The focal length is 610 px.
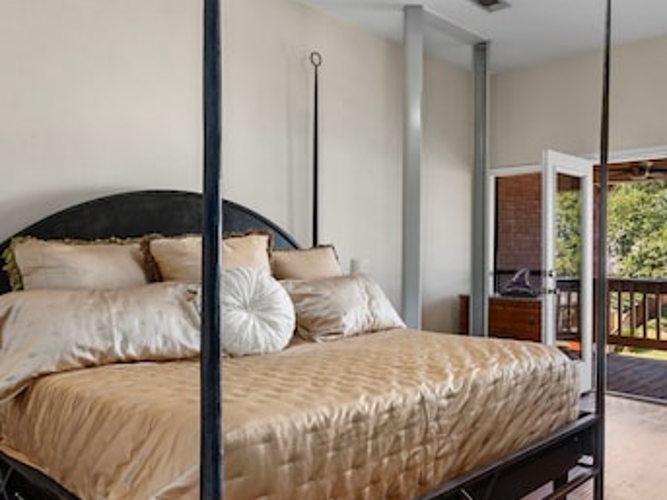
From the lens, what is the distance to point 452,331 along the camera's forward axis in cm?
550

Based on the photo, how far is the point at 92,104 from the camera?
3.41 metres

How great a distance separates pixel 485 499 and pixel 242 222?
2.35 metres

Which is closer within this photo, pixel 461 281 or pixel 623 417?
pixel 623 417

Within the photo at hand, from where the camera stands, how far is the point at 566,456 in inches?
100

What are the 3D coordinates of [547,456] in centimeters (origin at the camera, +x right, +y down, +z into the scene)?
(88, 85, 242)

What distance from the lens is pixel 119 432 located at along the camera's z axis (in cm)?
178

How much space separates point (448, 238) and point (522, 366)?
10.4 feet

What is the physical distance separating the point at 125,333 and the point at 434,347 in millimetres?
1249

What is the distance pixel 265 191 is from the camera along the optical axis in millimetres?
4181

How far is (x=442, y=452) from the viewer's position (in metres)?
1.98

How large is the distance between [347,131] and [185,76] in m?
1.31

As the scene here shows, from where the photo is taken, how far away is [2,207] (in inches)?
123

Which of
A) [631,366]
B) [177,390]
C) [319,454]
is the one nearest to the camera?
[319,454]

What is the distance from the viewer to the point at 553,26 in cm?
448

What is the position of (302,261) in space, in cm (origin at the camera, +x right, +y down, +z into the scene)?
(-16, 7, 364)

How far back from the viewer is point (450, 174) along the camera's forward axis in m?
5.52

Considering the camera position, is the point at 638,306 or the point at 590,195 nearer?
the point at 590,195

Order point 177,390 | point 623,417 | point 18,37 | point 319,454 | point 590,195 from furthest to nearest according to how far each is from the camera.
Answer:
point 590,195 → point 623,417 → point 18,37 → point 177,390 → point 319,454

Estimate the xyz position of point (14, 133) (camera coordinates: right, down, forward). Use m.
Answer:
(-1.48, -0.55, 3.16)

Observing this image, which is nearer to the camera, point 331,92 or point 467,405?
point 467,405

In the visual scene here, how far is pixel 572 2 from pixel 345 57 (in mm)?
1670

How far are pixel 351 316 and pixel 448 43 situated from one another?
114 inches
